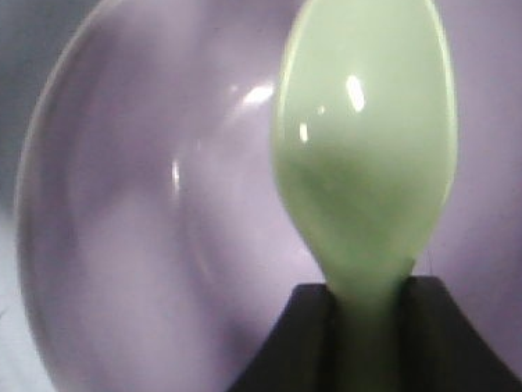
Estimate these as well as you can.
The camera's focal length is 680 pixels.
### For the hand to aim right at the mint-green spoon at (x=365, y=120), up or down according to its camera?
up

